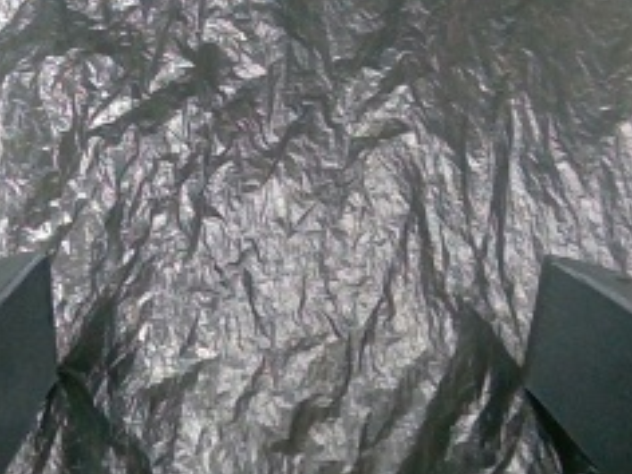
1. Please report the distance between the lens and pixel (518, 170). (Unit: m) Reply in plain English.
In camera coordinates, pixel (518, 170) has a depth of 0.133 m.
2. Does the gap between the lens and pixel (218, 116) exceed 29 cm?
nope
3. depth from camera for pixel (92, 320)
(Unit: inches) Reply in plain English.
The depth of pixel (92, 320) is 3.5 in.
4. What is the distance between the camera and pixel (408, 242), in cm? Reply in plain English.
The distance from the camera to pixel (408, 242) is 12.0 cm.
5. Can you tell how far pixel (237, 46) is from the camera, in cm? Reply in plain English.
The distance between the lens and pixel (237, 46) is 14.0 cm.
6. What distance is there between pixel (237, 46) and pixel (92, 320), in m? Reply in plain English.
The segment joining pixel (237, 46) and pixel (92, 320) has a length of 0.080 m.
